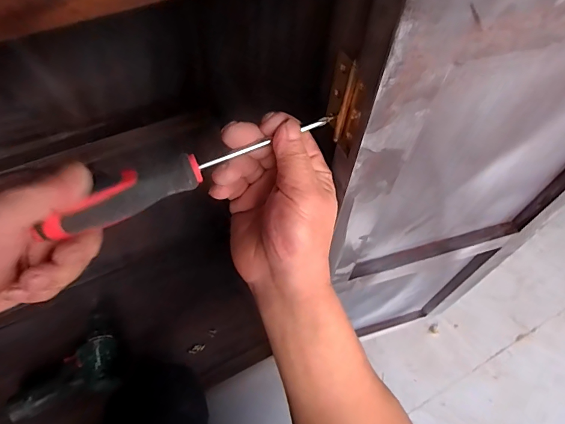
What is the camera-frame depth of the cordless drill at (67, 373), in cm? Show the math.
Edges: (12, 422), (110, 325)
Real span parallel to the image plane ≈ 26.5 cm
Apparent span = √((110 − 12)² + (422 − 325)²) = 138 px
Focal length ≈ 400 px
Depth = focal length × real span ÷ apparent span = 400 × 26.5 ÷ 138 = 76.8 cm
